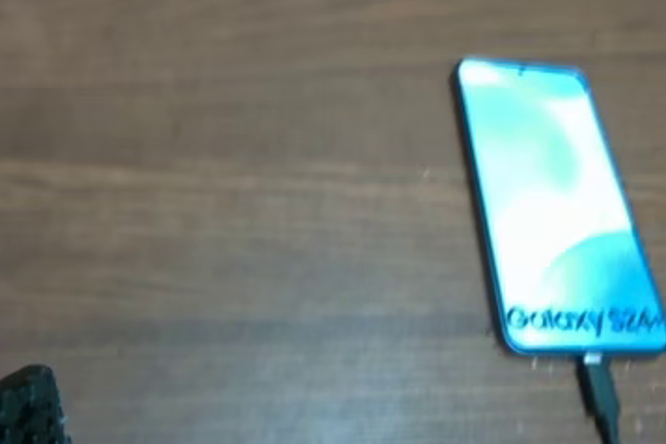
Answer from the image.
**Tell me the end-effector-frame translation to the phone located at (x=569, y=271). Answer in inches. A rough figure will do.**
4 inches right, 3 inches down and 6 inches forward

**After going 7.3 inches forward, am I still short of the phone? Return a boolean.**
false

